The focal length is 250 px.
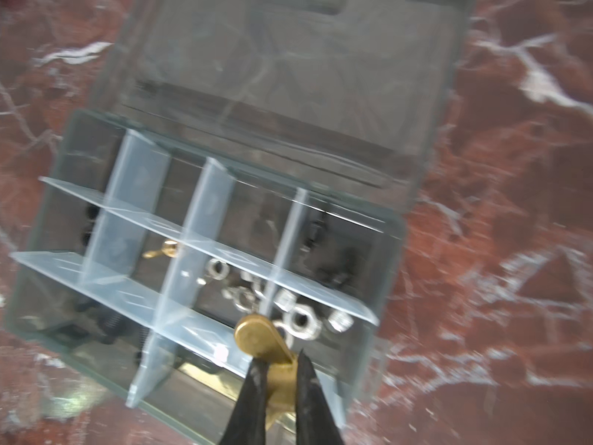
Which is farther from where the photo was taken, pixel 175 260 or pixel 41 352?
pixel 41 352

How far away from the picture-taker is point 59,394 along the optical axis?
0.809ft

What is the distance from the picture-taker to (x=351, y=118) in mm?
232

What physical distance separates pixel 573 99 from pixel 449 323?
0.192 metres

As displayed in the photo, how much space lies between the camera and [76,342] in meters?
0.212

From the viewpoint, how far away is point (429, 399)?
0.697 ft

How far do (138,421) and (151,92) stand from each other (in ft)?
1.032

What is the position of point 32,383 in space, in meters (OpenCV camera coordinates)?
(-0.289, 0.165, 0.251)

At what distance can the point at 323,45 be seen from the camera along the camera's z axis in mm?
239

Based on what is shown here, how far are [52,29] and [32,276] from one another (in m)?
0.272

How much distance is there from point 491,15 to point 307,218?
0.731 feet

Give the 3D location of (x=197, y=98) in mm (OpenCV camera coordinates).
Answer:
(-102, -119, 250)

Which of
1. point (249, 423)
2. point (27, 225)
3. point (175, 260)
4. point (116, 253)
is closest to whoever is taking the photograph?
point (249, 423)

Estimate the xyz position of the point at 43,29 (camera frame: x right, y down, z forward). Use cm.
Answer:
(-30.3, -21.7, 27.8)

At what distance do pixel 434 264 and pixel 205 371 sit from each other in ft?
0.736

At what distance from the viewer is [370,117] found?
0.756 ft

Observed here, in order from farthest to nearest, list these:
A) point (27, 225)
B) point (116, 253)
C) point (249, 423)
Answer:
point (27, 225) → point (116, 253) → point (249, 423)

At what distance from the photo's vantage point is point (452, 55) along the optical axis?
227 mm

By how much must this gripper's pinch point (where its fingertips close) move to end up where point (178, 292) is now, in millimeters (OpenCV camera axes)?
(-88, 2, 103)

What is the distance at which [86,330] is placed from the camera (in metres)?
0.229

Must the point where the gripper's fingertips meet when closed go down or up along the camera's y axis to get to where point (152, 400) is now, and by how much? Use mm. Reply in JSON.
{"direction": "down", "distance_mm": 83}

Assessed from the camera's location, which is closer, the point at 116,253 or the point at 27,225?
the point at 116,253

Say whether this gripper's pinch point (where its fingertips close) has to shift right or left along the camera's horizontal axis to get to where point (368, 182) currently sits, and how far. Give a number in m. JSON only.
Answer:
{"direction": "right", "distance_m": 0.071}

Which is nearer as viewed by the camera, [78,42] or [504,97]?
[504,97]

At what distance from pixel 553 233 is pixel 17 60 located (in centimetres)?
57.5

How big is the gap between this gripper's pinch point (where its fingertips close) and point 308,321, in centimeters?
11.8

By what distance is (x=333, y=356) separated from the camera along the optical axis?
0.719 feet
